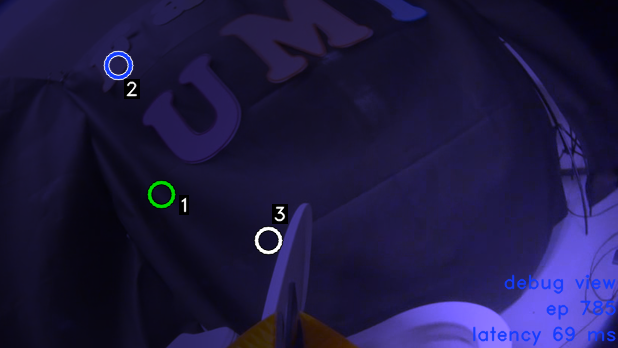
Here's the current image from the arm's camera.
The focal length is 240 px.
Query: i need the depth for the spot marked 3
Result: 59.5 centimeters
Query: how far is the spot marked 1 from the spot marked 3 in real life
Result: 37.3 centimeters
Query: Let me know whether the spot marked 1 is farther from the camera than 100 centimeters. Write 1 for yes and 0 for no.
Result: 0
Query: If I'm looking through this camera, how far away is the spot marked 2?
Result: 64.5 centimeters
